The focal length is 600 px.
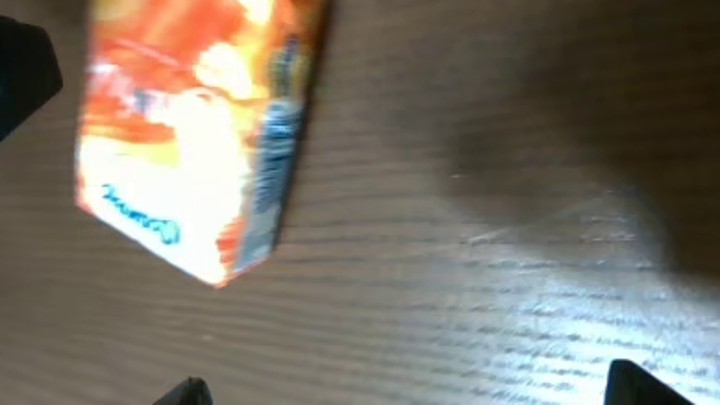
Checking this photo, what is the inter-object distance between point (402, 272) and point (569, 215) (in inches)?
1.68

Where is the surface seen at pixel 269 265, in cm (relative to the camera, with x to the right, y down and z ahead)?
(-2.5, 1.7, 16.7)

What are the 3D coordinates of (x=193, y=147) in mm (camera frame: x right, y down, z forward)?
(-36, -12, 134)

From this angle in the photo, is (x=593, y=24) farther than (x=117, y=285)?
No

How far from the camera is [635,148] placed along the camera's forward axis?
11.1 centimetres

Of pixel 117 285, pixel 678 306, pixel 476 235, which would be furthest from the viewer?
pixel 117 285

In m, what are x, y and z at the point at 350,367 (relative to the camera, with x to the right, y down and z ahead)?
(-0.002, 0.043, 0.157)

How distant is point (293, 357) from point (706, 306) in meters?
0.105

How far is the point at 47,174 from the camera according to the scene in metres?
0.217

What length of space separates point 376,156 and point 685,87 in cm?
6.7

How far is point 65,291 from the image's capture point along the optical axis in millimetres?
223

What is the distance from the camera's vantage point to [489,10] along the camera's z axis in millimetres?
122

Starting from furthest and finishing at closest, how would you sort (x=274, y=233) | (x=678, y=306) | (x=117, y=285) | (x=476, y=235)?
(x=117, y=285)
(x=274, y=233)
(x=476, y=235)
(x=678, y=306)

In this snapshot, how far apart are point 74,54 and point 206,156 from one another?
0.307 feet

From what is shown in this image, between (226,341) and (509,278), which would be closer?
(509,278)

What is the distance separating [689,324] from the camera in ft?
0.363

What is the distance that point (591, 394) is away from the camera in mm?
124

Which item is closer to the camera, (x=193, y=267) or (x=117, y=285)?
(x=193, y=267)

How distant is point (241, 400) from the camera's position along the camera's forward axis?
0.599 feet

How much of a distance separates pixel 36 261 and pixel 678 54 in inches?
8.79

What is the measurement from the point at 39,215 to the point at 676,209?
0.210 meters

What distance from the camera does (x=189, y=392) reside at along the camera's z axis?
8.8cm

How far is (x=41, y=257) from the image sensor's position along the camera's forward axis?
228 millimetres
